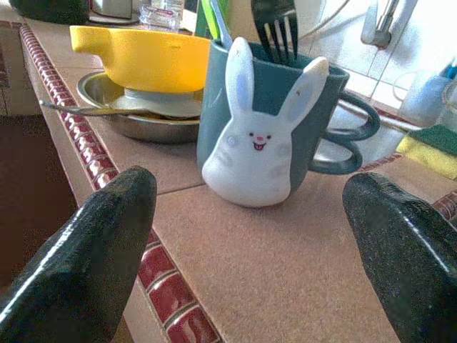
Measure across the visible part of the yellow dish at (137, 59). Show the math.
Actual size ~ 4.8 cm
Endpoints: (135, 89), (140, 30)
Size in pixels = sqrt((140 - 135)**2 + (89 - 30)**2) = 59 px
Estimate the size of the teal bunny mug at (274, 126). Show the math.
Actual size ~ 10.1 cm
Endpoints: (201, 116), (364, 139)
Size in pixels = sqrt((364 - 201)**2 + (139 - 116)**2) = 165 px
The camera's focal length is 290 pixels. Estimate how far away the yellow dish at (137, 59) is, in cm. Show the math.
Distance from the camera = focal length * actual size / size in pixels = 290 * 4.8 / 59 = 23.6 cm
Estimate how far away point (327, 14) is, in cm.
63.1
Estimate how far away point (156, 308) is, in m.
0.13
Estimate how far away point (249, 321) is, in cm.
12.6
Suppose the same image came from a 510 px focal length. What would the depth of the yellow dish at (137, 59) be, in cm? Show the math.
Distance from the camera = focal length * actual size / size in pixels = 510 * 4.8 / 59 = 41.5 cm
